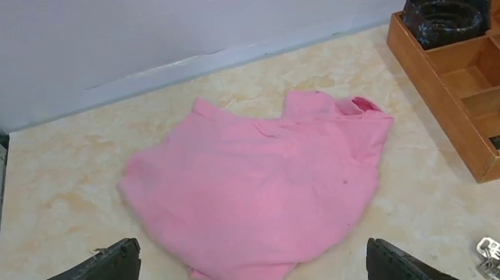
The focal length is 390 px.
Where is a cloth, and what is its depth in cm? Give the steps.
Pixel: (261, 199)
Endpoints: (173, 254), (350, 97)
Apparent size = √((350 − 173)² + (254 − 97)²) = 237 px
Real size ≈ 26.6 cm
Distance from the camera = focal length × real size / apparent size = 390 × 26.6 / 237 = 43.8 cm
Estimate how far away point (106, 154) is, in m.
0.533
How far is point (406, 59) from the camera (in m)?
0.527
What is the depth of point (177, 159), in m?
0.463
